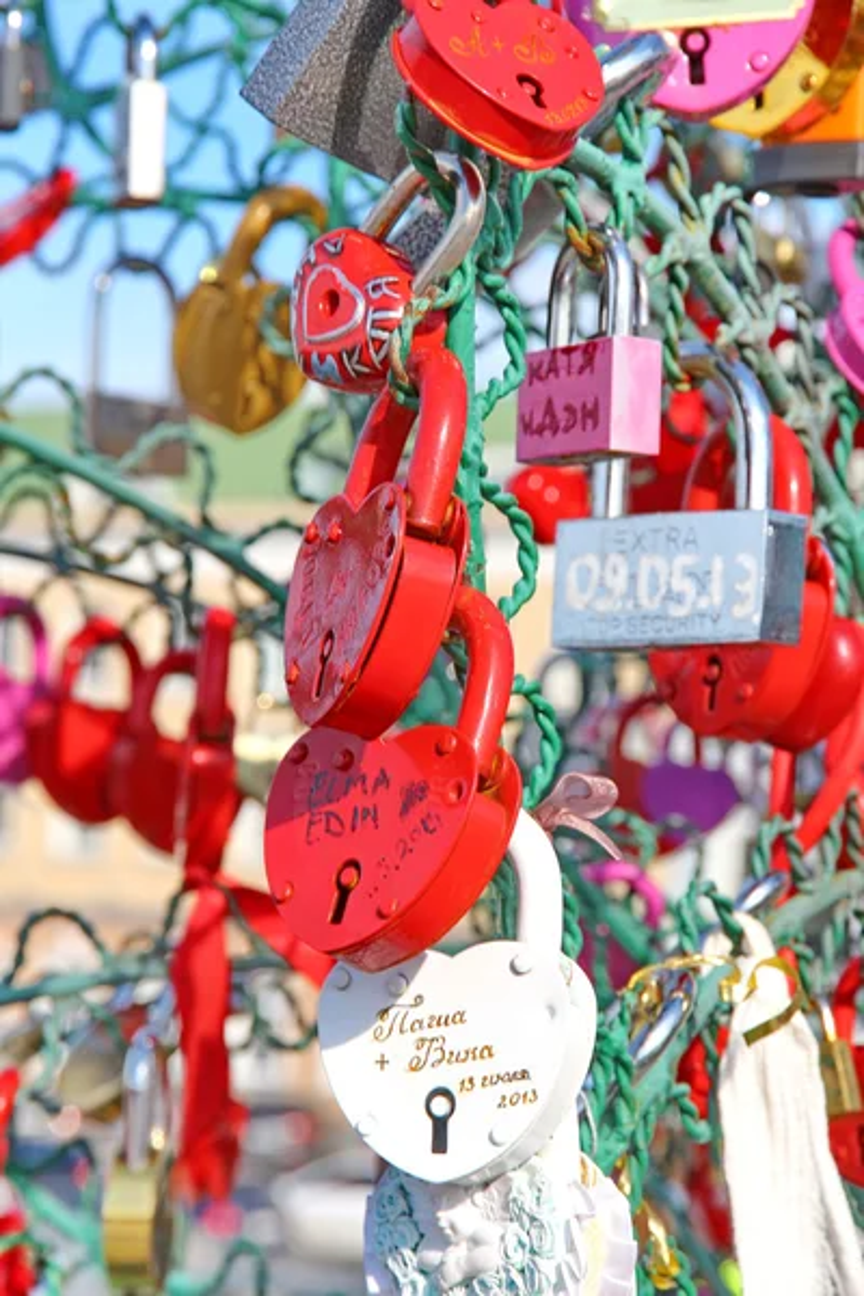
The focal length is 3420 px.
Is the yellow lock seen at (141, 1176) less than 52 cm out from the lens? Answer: no
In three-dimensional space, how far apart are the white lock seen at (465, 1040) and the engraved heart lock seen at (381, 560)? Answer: about 11.9 cm
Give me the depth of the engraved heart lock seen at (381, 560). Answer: about 81.7 cm
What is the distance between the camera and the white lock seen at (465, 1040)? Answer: about 83.4 cm
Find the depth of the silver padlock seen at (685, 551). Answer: about 96.3 cm
